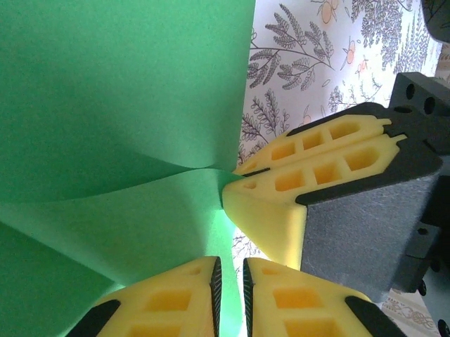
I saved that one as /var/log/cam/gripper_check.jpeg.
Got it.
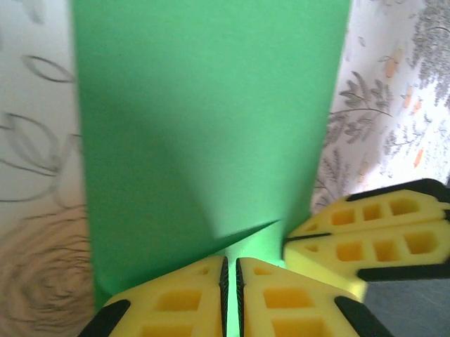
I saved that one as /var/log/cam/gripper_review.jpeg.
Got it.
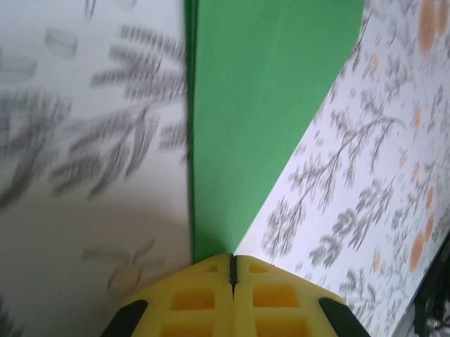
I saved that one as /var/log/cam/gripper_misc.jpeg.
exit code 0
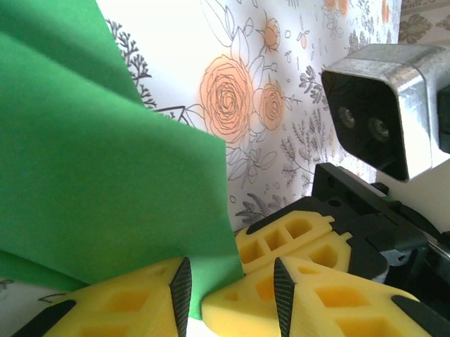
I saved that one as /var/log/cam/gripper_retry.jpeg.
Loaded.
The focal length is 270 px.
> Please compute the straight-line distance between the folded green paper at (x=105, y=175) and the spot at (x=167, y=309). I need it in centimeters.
3.5 cm
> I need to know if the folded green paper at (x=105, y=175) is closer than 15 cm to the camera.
Yes
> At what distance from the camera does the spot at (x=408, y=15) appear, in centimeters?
64.6 cm
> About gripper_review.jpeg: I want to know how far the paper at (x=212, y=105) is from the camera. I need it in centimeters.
7.8 cm
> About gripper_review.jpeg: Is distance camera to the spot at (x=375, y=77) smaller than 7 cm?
No
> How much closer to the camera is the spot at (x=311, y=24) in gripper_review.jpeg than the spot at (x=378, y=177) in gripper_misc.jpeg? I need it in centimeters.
7.9 cm
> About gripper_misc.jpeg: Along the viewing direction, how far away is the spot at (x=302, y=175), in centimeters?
12.0 cm
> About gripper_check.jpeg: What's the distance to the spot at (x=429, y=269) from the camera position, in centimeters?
10.0 cm
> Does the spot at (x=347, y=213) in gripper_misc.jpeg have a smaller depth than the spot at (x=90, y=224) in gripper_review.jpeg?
No
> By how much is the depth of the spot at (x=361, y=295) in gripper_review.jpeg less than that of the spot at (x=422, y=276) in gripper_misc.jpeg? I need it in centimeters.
20.7 cm
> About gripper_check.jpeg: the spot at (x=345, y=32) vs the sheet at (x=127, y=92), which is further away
The spot at (x=345, y=32)
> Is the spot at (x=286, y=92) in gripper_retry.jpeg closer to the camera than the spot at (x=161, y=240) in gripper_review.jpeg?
No
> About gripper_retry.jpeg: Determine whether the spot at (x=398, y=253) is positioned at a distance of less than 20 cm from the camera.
Yes
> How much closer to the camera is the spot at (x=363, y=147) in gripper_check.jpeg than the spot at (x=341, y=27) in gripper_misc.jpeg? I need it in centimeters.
3.2 cm
